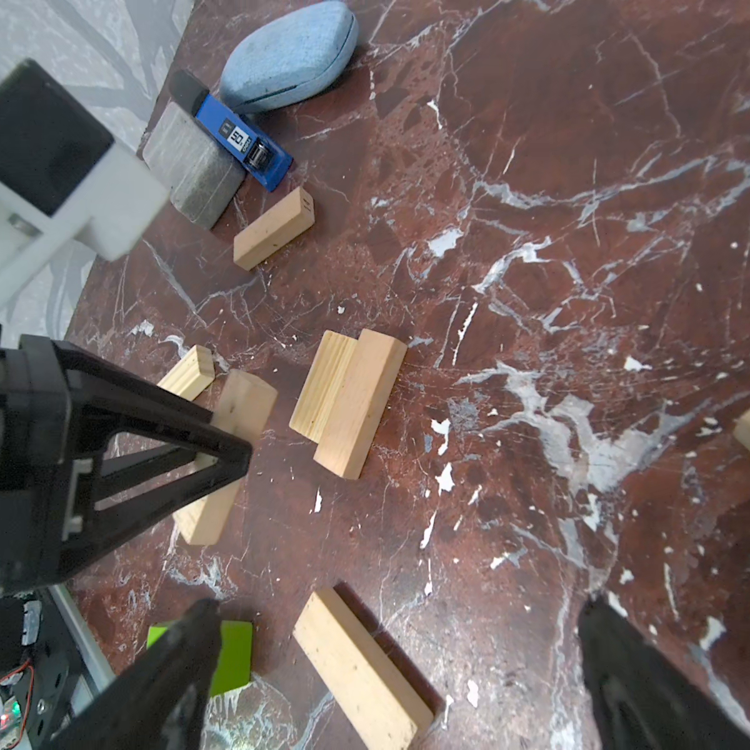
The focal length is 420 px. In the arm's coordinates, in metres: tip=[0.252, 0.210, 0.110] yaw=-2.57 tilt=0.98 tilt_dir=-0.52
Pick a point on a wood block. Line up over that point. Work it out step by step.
Wood block: at (387, 712)
Where the gripper would land: (531, 584)
Gap right in the image ≈ -0.062 m
Gap up in the image ≈ -0.047 m
Image right, in the arm's axes = (cos(yaw), sin(yaw)) = (cos(-2.57), sin(-2.57)) = (-0.841, -0.541)
Image up, in the arm's axes = (-sin(yaw), cos(yaw)) = (0.541, -0.841)
Move = gap right × image right + gap up × image up = -0.062 × (-0.841, -0.541) + (-0.047) × (0.541, -0.841) = (0.027, 0.073) m
Target = tip + move = (0.252, 0.210) + (0.027, 0.073) = (0.279, 0.283) m
Distance to move = √(0.027² + 0.073²) = 0.078 m
Already lined up (within 0.02 m)? 0.078 ≥ 0.02, so no
